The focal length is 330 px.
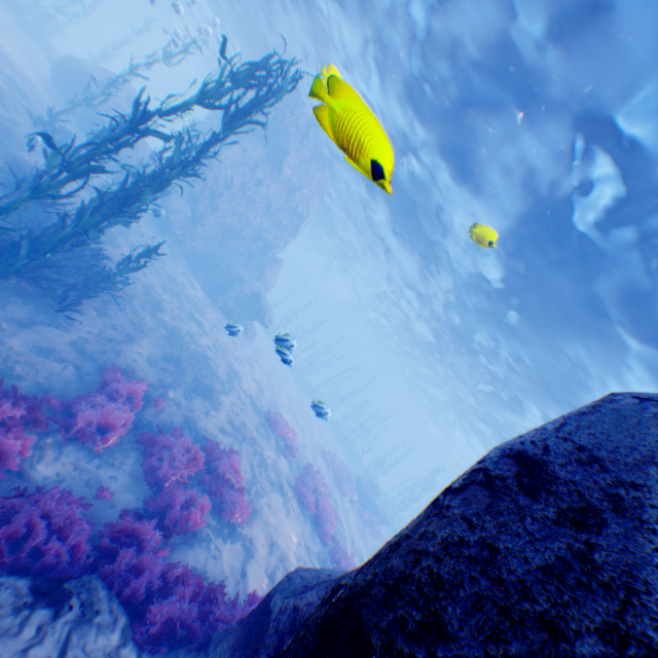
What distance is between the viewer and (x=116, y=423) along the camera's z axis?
7.66 meters

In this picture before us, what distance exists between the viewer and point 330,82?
2.00 m

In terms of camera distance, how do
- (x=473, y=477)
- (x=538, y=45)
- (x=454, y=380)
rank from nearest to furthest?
(x=473, y=477) < (x=538, y=45) < (x=454, y=380)

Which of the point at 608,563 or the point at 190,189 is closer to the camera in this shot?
the point at 608,563

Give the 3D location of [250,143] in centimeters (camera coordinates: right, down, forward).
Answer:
(-520, -1226, 2173)

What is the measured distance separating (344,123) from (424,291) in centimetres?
2269

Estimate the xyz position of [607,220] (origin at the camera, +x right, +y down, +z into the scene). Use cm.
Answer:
(773, -301, 914)

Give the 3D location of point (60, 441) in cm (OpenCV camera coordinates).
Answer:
(-549, 230, 671)

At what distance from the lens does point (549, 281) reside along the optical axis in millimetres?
12398

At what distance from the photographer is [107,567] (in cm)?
476

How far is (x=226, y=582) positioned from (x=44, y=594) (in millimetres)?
3382

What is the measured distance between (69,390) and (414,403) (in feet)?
183

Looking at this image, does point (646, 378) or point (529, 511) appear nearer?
point (529, 511)

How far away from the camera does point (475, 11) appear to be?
348 inches

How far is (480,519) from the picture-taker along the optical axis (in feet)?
5.88

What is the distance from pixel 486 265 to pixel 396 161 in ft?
22.6

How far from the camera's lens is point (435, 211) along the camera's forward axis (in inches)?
639

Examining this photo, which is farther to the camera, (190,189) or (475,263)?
(190,189)

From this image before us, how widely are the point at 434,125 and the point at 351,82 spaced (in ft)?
19.4

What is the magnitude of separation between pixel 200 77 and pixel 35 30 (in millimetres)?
31203

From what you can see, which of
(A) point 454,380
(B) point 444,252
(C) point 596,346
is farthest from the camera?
(A) point 454,380

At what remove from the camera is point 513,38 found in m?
8.42

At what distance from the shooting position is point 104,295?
35.4 ft
